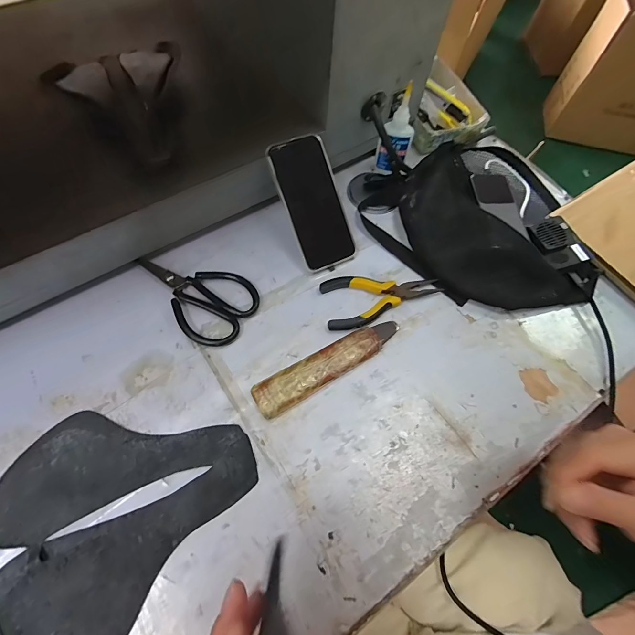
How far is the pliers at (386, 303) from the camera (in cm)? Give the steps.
Edges: (319, 285), (441, 291)
Actual size across the view ≈ 15.5 cm
Size in pixels = √((441 − 319)² + (291 − 285)²) = 122 px
Focal length ≈ 350 px
Distance = focal length × actual size ÷ size in pixels = 350 × 15.5 ÷ 122 = 44.5 cm
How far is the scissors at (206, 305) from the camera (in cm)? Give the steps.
Edges: (140, 265), (252, 283)
Actual size across the view ≈ 14.2 cm
Size in pixels = √((252 − 140)² + (283 − 265)²) = 113 px
Distance = focal length × actual size ÷ size in pixels = 350 × 14.2 ÷ 113 = 44.0 cm
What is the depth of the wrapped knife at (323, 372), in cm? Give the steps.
Edges: (257, 406), (395, 323)
Actual size across the view ≈ 18.9 cm
Size in pixels = √((395 − 257)² + (406 − 323)²) = 161 px
Distance = focal length × actual size ÷ size in pixels = 350 × 18.9 ÷ 161 = 41.1 cm
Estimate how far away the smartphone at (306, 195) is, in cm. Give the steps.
Edges: (290, 139), (331, 270)
Actual size across the view ≈ 17.7 cm
Size in pixels = √((331 − 290)² + (270 − 139)²) = 137 px
Distance = focal length × actual size ÷ size in pixels = 350 × 17.7 ÷ 137 = 45.2 cm
